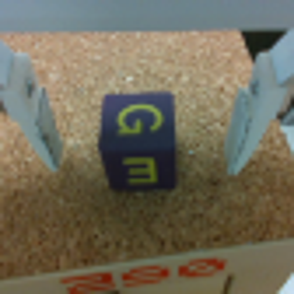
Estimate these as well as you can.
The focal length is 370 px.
Input: Range to the purple cube at (145, 145)? [millimetres] Just the number.
Output: 164
Input: I'm curious how wide the purple cube at (145, 145) is. [millimetres] Just the number.
Output: 33
Input: Compute the real length of the purple cube at (145, 145). [millimetres] Just the number.
Output: 46
